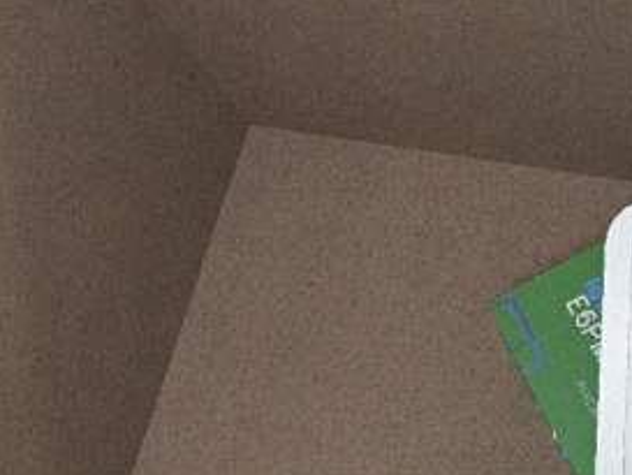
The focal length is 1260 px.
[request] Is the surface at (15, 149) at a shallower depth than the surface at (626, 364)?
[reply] No.
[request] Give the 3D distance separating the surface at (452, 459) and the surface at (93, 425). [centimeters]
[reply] The segment joining the surface at (452, 459) and the surface at (93, 425) has a length of 13.1 cm.
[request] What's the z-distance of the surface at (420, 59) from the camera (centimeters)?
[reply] Measured from the camera, the surface at (420, 59) is 43.7 cm away.
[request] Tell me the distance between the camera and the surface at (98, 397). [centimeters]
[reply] The distance between the lens and the surface at (98, 397) is 47.4 cm.
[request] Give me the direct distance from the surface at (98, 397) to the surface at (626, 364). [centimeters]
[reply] The distance from the surface at (98, 397) to the surface at (626, 364) is 20.6 cm.
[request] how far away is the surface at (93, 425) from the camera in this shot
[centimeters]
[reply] The camera's distance to the surface at (93, 425) comes out to 47.4 cm.
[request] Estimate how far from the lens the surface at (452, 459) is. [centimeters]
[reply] The surface at (452, 459) appears at a camera distance of 46.5 cm.
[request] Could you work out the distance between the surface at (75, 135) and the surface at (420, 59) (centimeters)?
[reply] In the real scene, the surface at (75, 135) and the surface at (420, 59) are separated by 11.8 cm, point to point.
